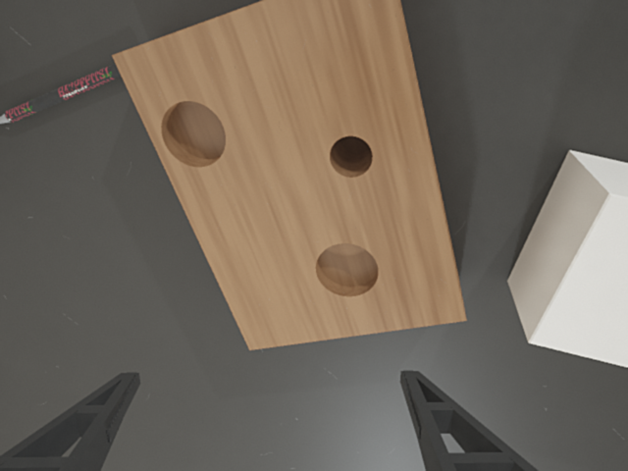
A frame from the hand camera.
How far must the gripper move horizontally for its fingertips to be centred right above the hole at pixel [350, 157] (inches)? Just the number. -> 1.4
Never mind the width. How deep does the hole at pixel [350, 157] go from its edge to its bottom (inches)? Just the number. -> 1.4
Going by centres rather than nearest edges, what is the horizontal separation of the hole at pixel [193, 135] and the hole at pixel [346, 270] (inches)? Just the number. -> 4.2
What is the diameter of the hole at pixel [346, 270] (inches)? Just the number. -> 1.3
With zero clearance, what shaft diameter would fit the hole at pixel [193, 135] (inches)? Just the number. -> 1.3
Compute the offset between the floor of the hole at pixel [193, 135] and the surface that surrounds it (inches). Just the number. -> 0.5
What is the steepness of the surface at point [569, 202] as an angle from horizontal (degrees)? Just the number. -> 90
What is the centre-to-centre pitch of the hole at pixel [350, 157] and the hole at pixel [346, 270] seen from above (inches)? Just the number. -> 2.5
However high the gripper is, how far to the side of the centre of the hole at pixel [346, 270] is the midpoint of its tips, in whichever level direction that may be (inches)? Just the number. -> 1.3
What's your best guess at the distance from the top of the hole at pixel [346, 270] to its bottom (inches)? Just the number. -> 0.4
